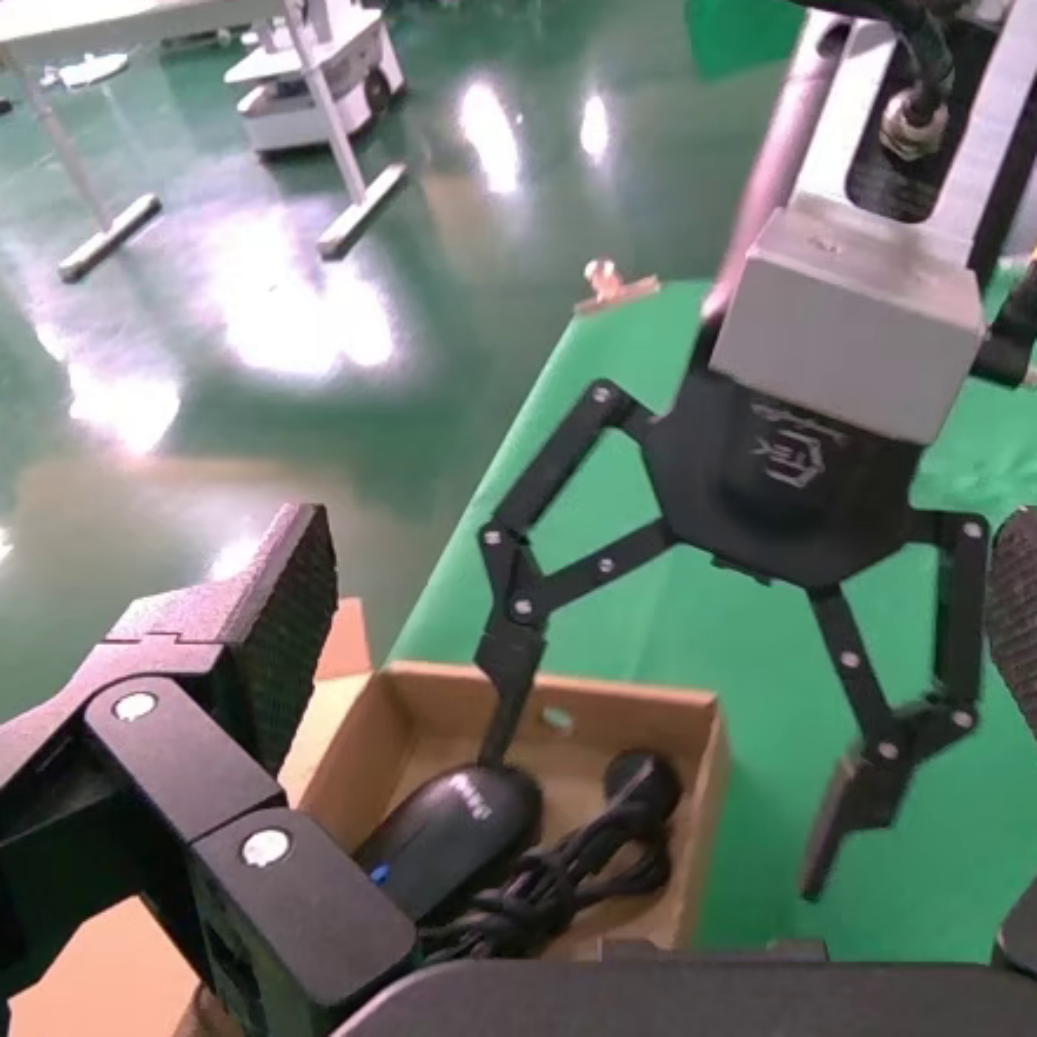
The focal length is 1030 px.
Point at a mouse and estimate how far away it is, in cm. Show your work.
Position in the image: (462, 826)
Opposite edges: (416, 788), (496, 878)
Size in pixels = sqrt((496 - 416)^2 + (878 - 788)^2) = 120 px
True size: about 5.8 cm
Distance from the camera = focal length * true size / size in pixels = 1030 * 5.8 / 120 = 49.8 cm
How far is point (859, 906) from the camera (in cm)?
43.3
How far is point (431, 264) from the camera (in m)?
2.659
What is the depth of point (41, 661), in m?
1.812
